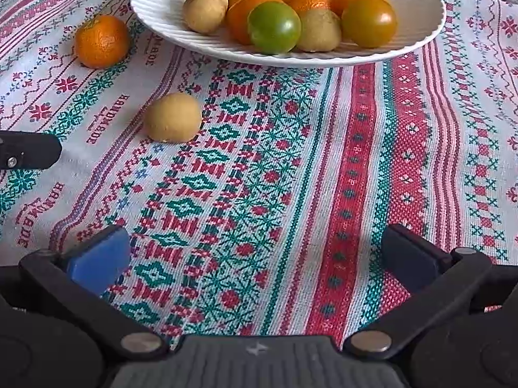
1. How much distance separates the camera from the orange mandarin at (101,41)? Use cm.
22.9 cm
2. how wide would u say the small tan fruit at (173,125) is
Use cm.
3.0 cm
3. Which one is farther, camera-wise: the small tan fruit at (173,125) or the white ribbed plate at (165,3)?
the white ribbed plate
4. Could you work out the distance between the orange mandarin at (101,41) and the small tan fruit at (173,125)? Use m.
0.092 m
